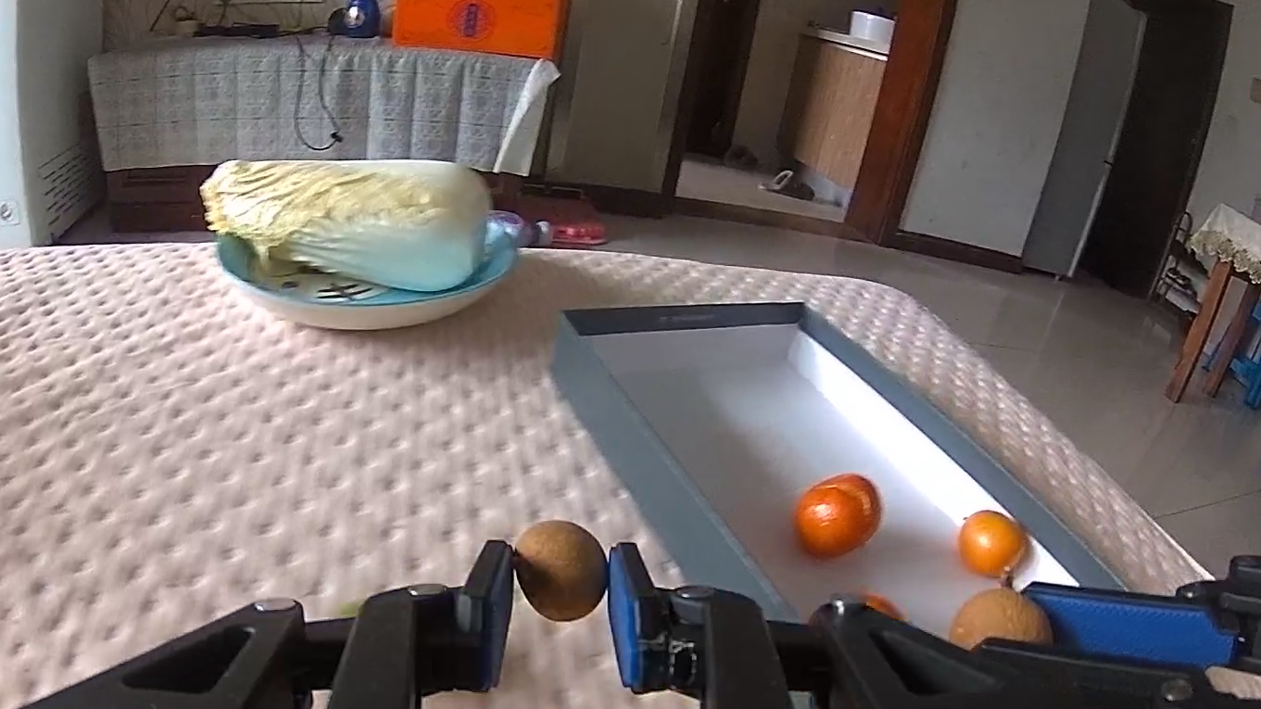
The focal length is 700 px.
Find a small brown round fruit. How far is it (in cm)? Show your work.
Pixel: (561, 582)
Endpoints: (560, 520), (560, 622)
Size in the image = 622 − 520 = 102 px
True size ≈ 2.3 cm
Distance = focal length × true size ÷ size in the image = 700 × 2.3 ÷ 102 = 15.8 cm
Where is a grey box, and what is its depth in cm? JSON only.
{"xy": [658, 481], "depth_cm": 27.8}
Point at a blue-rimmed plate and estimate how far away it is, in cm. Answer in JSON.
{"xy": [367, 303], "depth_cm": 36.8}
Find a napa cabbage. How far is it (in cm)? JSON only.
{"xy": [351, 218], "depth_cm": 40.2}
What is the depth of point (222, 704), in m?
0.066
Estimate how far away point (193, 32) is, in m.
1.664
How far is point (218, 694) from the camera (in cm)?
6.8
